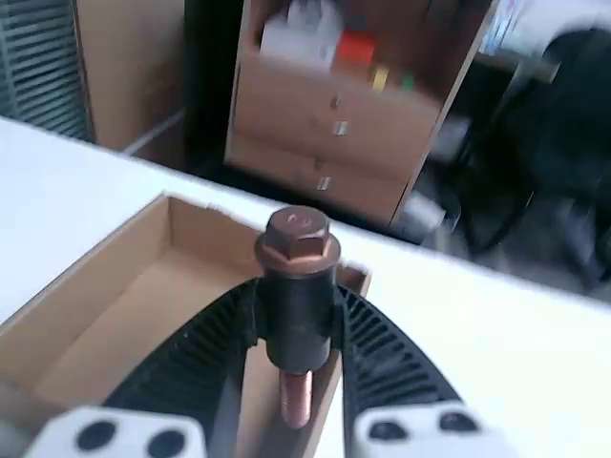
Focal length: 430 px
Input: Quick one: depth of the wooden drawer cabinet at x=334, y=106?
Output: Roughly 0.868 meters.
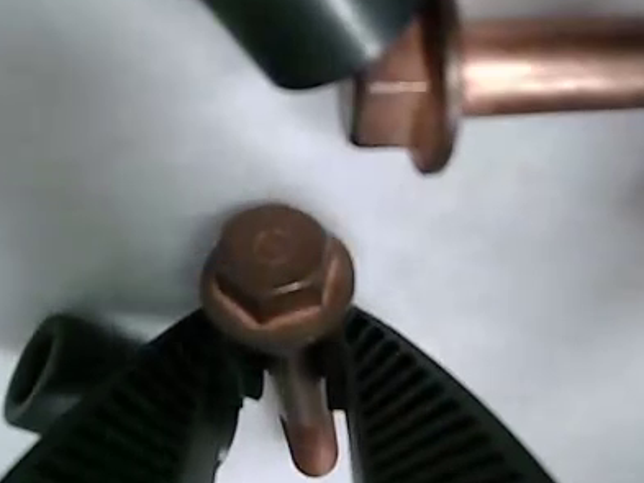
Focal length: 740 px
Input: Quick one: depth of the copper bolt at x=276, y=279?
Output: Roughly 0.098 meters.
